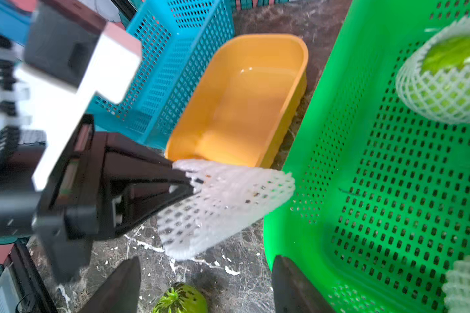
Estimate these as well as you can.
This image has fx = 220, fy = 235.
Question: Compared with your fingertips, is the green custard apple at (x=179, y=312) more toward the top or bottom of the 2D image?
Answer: Bottom

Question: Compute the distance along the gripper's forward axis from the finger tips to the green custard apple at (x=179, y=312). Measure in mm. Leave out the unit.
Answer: 84

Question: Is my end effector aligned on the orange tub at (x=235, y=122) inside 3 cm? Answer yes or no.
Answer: No

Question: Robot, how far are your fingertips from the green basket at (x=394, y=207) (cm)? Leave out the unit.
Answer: 24.4

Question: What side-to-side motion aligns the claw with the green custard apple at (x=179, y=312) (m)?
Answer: left 0.027

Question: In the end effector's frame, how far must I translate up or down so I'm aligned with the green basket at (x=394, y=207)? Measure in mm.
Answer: down 73

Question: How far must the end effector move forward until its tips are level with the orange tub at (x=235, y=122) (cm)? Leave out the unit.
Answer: 29.9

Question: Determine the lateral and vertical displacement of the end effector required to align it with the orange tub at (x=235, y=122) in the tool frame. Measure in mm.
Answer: right 54 and down 54

